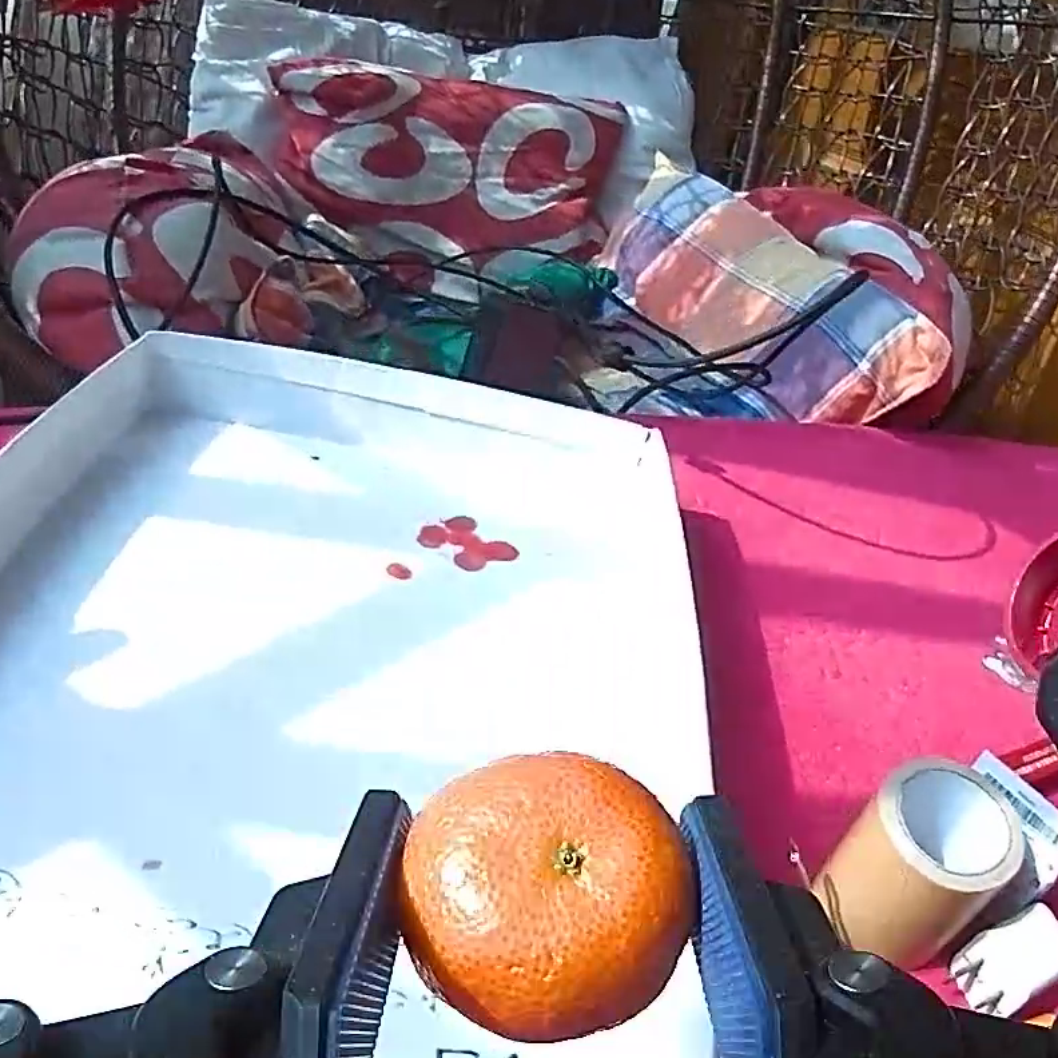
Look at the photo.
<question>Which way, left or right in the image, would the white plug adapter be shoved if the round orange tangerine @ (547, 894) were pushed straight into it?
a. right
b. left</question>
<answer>a</answer>
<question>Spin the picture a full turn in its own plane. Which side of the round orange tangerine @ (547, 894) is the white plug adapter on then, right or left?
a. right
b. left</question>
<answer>a</answer>
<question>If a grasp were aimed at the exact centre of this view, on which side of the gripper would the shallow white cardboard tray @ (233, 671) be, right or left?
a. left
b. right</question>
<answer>a</answer>
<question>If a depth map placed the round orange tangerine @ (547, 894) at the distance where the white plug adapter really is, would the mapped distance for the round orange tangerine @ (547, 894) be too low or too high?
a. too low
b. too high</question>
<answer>b</answer>
